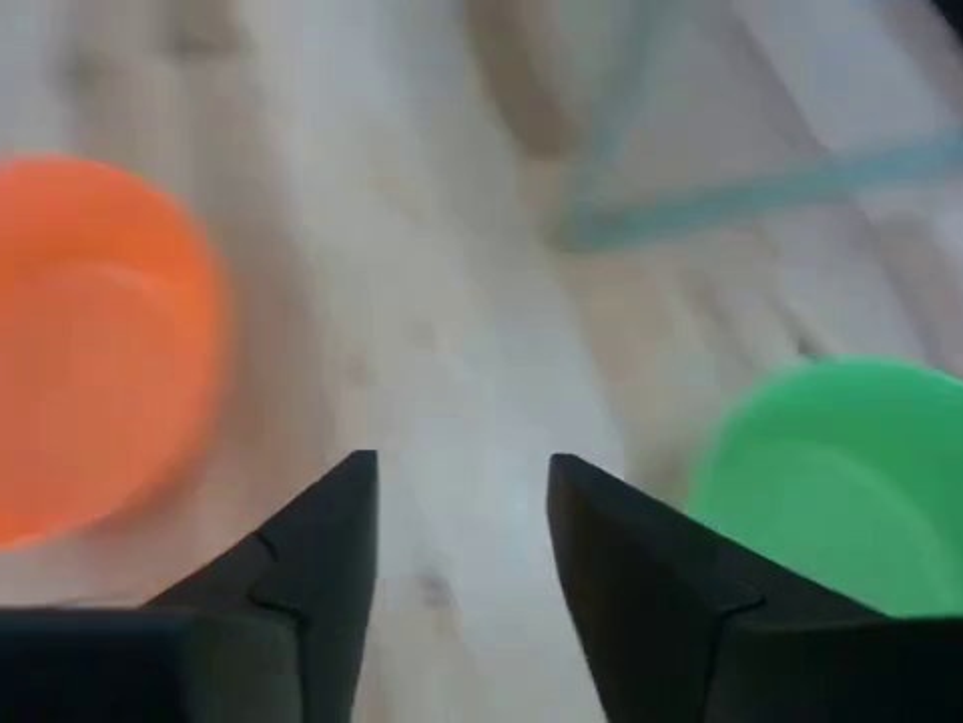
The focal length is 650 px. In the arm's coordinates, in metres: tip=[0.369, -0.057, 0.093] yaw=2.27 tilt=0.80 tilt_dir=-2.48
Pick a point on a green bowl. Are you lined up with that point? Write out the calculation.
Green bowl: pixel (869, 470)
Going straight down, the gripper lands at: (426, 564)
Gap right in the image ≈ 0.135 m
Gap up in the image ≈ 0.026 m
Image right, in the arm's axes = (cos(yaw), sin(yaw)) = (cos(2.27), sin(2.27)) = (-0.644, 0.765)
Image up, in the arm's axes = (-sin(yaw), cos(yaw)) = (-0.765, -0.644)
Move = gap right * image right + gap up * image up = 0.135 * (-0.644, 0.765) + 0.026 * (-0.765, -0.644) = (-0.107, 0.087) m
Target = tip + move = (0.369, -0.057) + (-0.107, 0.087) = (0.262, 0.030) m
Length of the move = sqrt((-0.107)^2 + 0.087^2) = 0.138 m
Lined up (within 0.02 m)? 0.138 >= 0.02, so no
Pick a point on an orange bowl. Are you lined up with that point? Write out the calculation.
Orange bowl: pixel (13, 330)
Going straight down, the gripper lands at: (426, 564)
Gap right in the image ≈ -0.143 m
Gap up in the image ≈ 0.076 m
Image right, in the arm's axes = (cos(yaw), sin(yaw)) = (cos(2.27), sin(2.27)) = (-0.644, 0.765)
Image up, in the arm's axes = (-sin(yaw), cos(yaw)) = (-0.765, -0.644)
Move = gap right * image right + gap up * image up = -0.143 * (-0.644, 0.765) + 0.076 * (-0.765, -0.644) = (0.034, -0.158) m
Target = tip + move = (0.369, -0.057) + (0.034, -0.158) = (0.403, -0.215) m
Length of the move = sqrt(0.034^2 + (-0.158)^2) = 0.162 m
Lined up (within 0.02 m)? 0.162 >= 0.02, so no
